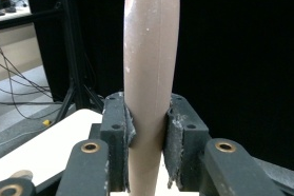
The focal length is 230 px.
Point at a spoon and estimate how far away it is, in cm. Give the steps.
Position in the image: (150, 74)
Opposite edges: (124, 93), (169, 95)
Size in the image = sqrt((169 - 124)**2 + (95 - 93)**2) = 45 px
Real size ~ 1.8 cm
Depth = focal length * real size / size in the image = 230 * 1.8 / 45 = 9.2 cm
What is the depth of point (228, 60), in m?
0.926
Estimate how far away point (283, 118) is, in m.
0.899
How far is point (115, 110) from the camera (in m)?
0.093
